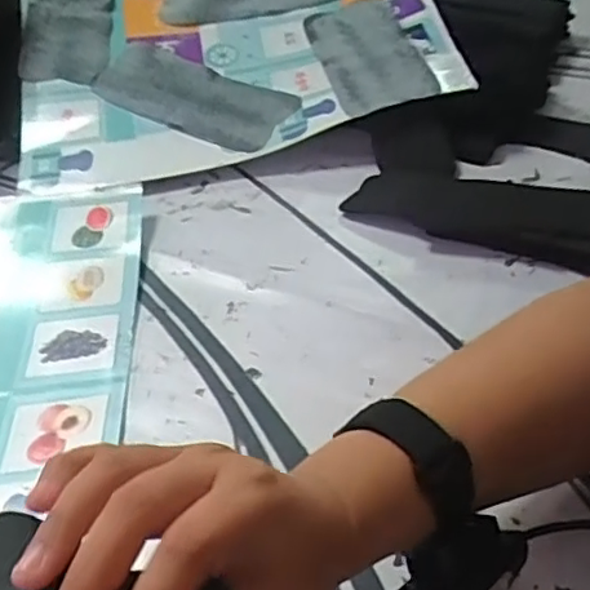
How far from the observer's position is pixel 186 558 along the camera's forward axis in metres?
0.212

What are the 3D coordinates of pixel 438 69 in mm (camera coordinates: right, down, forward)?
(152, -240, 774)

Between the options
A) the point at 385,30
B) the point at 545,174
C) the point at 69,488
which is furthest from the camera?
the point at 385,30

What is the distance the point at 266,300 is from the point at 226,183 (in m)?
0.201

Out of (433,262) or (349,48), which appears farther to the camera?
(349,48)

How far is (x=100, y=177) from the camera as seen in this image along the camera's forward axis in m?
0.807

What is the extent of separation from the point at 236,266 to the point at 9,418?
225 millimetres

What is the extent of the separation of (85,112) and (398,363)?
1.660 feet

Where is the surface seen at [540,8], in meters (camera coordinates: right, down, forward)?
(0.299, -0.349, 0.891)

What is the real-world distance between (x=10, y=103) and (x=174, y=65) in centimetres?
20.0

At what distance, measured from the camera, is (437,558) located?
1.089ft

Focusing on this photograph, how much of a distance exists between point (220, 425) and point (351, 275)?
182mm

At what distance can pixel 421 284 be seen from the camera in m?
0.605

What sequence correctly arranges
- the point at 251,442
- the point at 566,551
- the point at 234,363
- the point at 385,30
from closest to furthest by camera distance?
1. the point at 566,551
2. the point at 251,442
3. the point at 234,363
4. the point at 385,30

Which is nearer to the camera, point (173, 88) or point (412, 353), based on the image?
point (412, 353)

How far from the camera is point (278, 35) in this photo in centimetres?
91.8

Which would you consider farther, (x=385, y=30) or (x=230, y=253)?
(x=385, y=30)

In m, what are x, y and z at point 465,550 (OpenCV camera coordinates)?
(0.079, 0.119, 0.337)

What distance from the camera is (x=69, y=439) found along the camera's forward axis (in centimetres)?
50.2

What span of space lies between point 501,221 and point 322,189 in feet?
0.661

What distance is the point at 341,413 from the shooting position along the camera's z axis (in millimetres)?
503

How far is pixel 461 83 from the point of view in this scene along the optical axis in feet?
2.448

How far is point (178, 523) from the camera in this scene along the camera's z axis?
21.8 centimetres
